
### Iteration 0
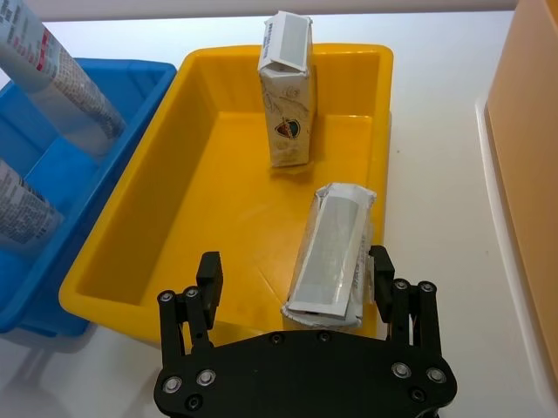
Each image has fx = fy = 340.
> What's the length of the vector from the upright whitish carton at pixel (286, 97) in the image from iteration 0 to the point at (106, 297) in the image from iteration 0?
It's about 182 mm.
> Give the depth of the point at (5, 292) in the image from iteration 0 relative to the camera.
Close to 282 mm.

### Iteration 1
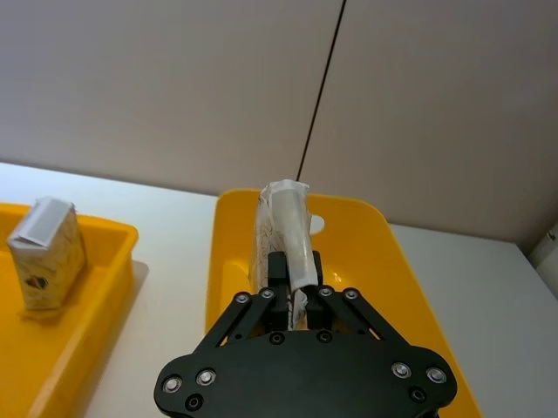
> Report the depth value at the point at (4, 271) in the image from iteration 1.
I'd estimate 377 mm.
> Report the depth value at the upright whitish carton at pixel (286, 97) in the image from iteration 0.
Maybe 244 mm.

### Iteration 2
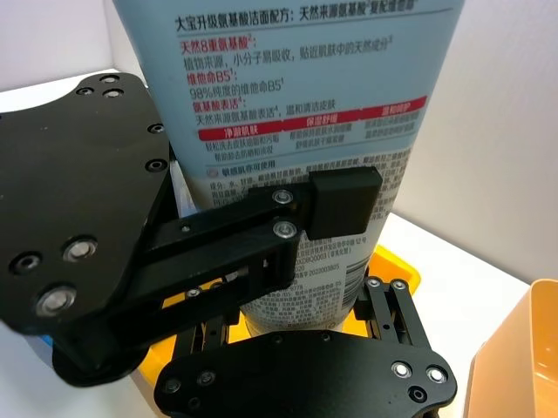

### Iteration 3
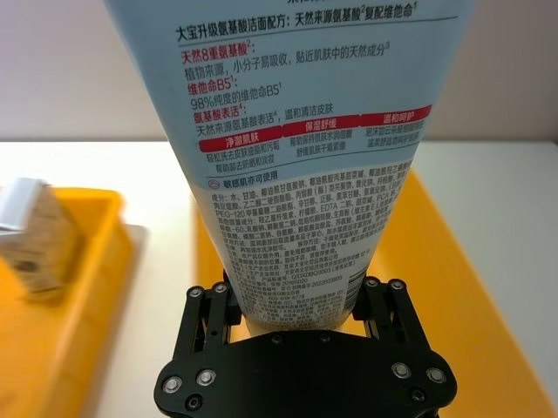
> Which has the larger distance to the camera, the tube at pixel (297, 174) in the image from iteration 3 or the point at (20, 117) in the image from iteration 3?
The point at (20, 117) in the image from iteration 3 is further away.
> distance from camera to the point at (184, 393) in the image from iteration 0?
Approximately 100 mm.
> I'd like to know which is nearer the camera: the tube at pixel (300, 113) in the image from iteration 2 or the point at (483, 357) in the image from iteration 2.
The tube at pixel (300, 113) in the image from iteration 2 is the nearer one.
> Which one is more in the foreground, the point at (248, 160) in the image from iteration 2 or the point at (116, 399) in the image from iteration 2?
It looks like the point at (248, 160) in the image from iteration 2 is nearer.
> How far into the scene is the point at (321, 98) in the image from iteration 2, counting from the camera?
Roughly 76 mm from the viewpoint.
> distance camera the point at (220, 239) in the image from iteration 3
Estimated at 103 mm.
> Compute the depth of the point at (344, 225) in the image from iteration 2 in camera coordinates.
Roughly 96 mm from the viewpoint.
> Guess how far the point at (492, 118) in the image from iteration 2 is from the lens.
It's roughly 401 mm from the lens.
